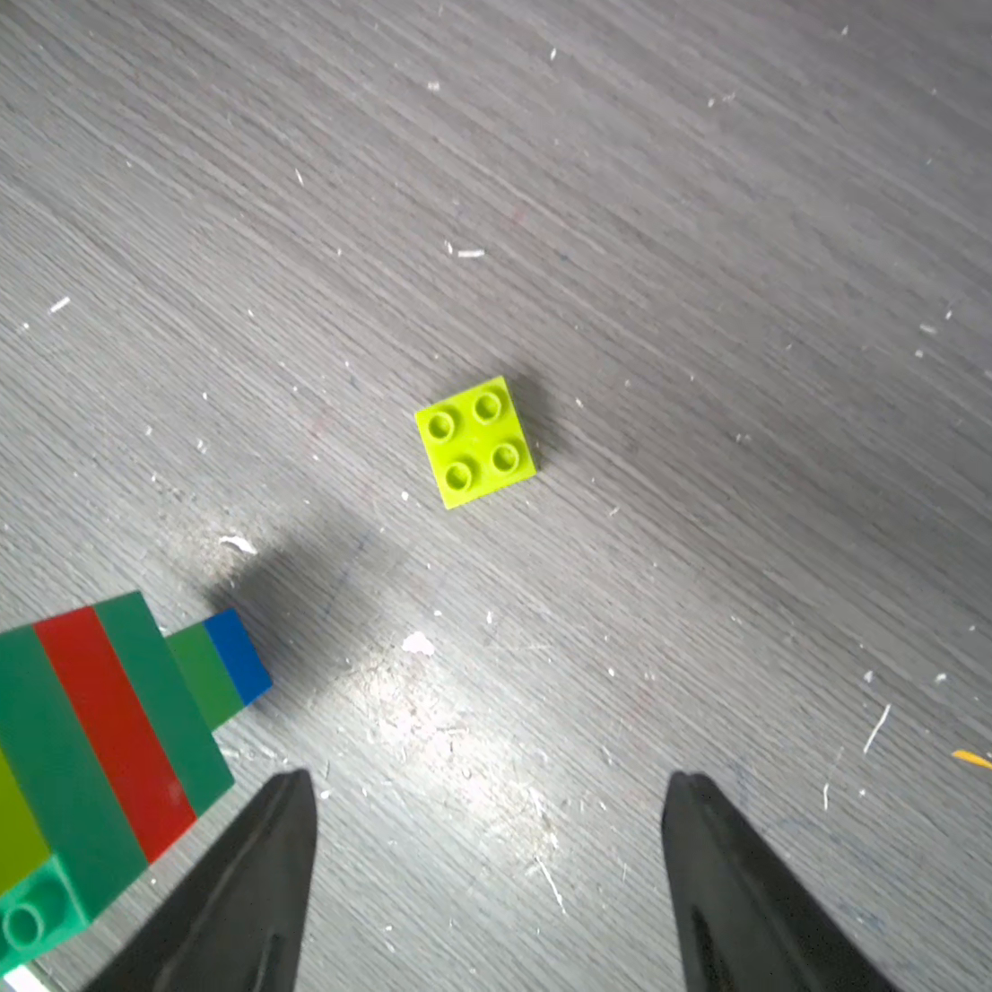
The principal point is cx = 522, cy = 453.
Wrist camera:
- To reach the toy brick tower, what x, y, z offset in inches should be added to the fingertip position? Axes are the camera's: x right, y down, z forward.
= -4.0, 0.5, 1.5
